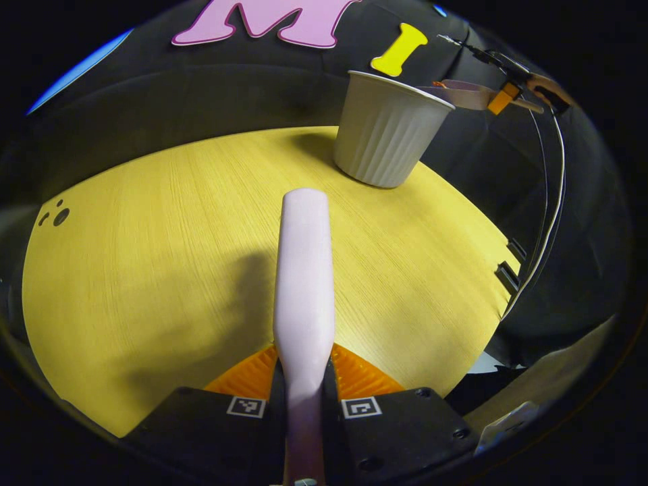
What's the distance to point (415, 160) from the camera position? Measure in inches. It's 13.4 inches away.
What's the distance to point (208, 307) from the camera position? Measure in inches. It's 7.4 inches away.
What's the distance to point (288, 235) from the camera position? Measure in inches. It's 5.3 inches away.
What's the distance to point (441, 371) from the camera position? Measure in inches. It's 7.8 inches away.
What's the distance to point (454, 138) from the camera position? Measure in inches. It's 19.9 inches away.
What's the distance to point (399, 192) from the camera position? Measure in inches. It's 15.9 inches away.
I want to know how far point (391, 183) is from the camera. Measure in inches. 15.2 inches or so.
